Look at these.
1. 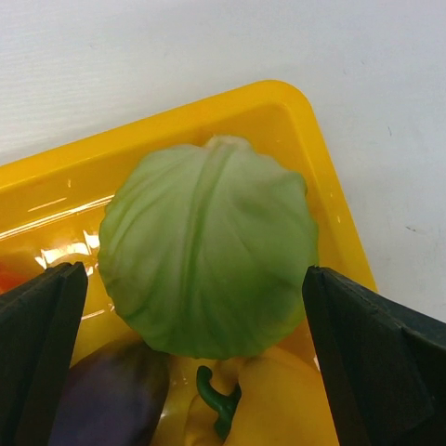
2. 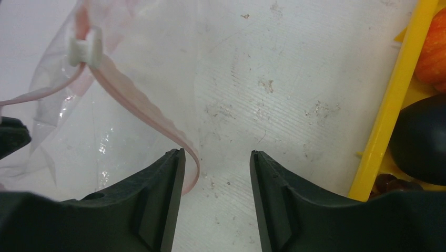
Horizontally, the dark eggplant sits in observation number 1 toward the left.
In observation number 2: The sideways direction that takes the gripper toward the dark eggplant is right.
